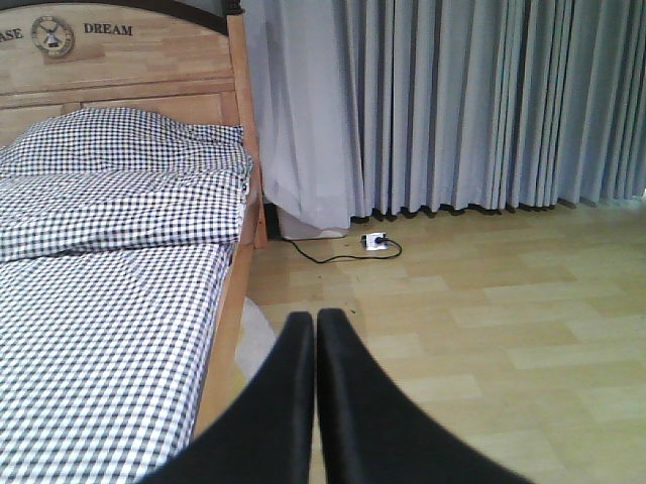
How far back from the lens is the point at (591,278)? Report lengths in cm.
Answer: 197.2cm
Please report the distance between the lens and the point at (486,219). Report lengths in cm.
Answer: 255.1cm
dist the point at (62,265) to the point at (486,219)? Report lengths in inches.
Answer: 78.2in
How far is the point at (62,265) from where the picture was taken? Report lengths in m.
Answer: 1.240m
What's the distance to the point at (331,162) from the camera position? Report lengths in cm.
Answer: 231.0cm
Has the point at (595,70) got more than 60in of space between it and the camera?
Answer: Yes
